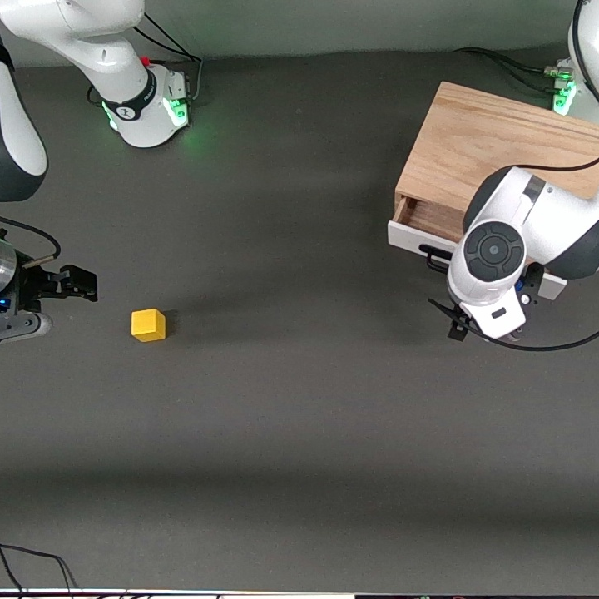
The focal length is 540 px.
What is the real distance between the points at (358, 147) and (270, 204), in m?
0.239
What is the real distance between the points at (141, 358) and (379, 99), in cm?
78.5
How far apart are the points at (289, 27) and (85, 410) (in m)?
0.957
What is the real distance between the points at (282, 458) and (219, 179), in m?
0.633
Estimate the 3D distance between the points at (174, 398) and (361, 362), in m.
0.371
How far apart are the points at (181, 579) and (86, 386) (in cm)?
40.9
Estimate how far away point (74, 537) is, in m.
0.974
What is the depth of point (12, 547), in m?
0.972
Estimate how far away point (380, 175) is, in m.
1.207
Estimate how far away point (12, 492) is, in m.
1.002
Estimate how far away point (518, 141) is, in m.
0.979
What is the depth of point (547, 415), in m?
1.016
